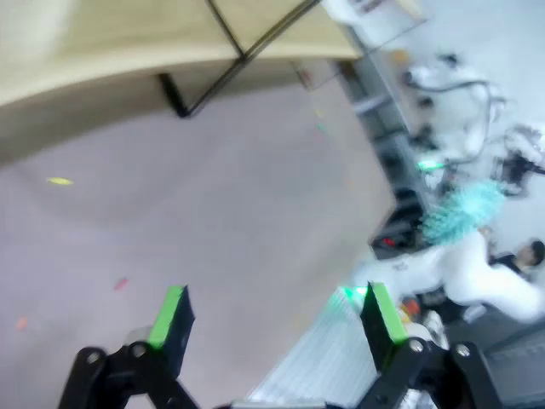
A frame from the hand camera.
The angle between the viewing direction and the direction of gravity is 45 degrees.
